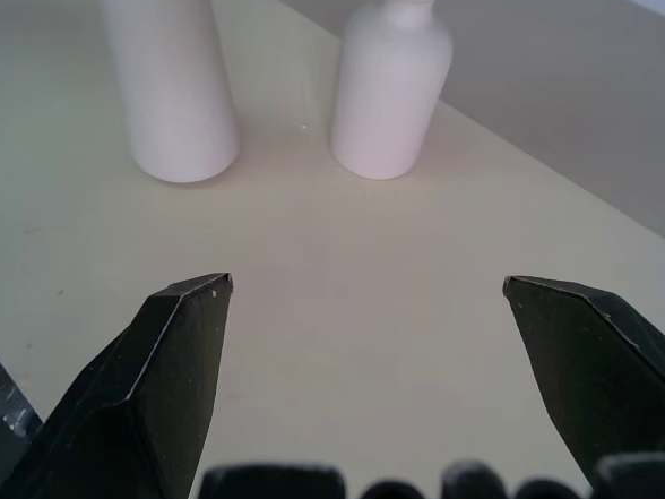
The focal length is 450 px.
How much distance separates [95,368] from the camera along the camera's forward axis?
6.3cm

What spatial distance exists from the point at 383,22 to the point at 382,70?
29 millimetres

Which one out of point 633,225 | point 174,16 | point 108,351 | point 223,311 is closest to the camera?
point 108,351

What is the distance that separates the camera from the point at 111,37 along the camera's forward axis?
10.07 inches

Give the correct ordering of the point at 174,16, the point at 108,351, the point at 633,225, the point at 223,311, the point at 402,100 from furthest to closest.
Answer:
the point at 633,225 > the point at 402,100 > the point at 174,16 > the point at 223,311 > the point at 108,351

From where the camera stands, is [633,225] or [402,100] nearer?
[402,100]

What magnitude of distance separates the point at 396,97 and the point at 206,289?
0.805 feet

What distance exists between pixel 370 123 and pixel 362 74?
3.7 centimetres

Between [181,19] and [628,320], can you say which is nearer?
[628,320]

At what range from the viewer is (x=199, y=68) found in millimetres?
267

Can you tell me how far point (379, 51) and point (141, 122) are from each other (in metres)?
0.163

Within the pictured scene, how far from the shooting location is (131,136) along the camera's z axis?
12.29 inches

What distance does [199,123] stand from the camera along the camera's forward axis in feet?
0.963

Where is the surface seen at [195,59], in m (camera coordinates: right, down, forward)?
(-0.081, -0.112, 0.261)

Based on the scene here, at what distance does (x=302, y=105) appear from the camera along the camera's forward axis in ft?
1.326

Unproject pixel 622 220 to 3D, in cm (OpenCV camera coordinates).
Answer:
(24.7, -2.5, 37.5)

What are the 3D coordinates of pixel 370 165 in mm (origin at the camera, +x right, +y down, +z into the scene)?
(30, -65, 349)

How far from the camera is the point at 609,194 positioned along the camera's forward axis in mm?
392

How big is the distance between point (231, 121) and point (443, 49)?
0.499ft

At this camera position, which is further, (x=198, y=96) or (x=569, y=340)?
(x=198, y=96)

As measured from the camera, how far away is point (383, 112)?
30.8 cm

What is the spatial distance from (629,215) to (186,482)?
420 mm

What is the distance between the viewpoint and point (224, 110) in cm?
30.4
